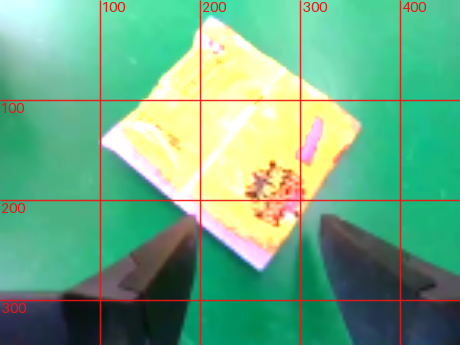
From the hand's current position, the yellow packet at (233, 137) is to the left.
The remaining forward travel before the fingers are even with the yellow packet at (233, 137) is 0.030 m.
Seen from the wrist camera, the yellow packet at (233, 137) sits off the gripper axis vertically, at 0.026 m up.
